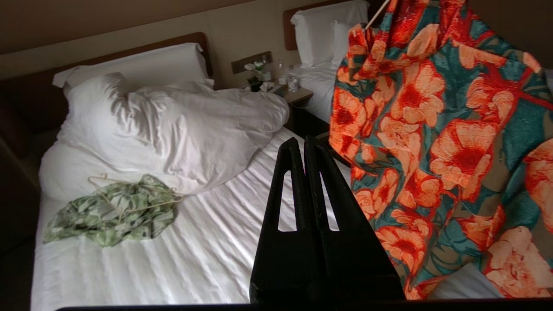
sensor-to-small nightstand at pixel <297, 93> distance (metres) = 2.02
distance from camera to the surface at <84, 68> (metres) = 1.44
straight-line distance the small nightstand at pixel <297, 93> to the surface at <102, 90> (metres) = 1.26
depth of the surface at <56, 259> (metres) = 0.96
the surface at <102, 90> z distance from camera (metres) = 1.12
the surface at <89, 106> distance from lens (metres) = 1.10
the surface at <133, 37> depth (from camera) (metres) = 1.59
closest between the surface at <125, 60> and the surface at <198, 126> = surface at <198, 126>
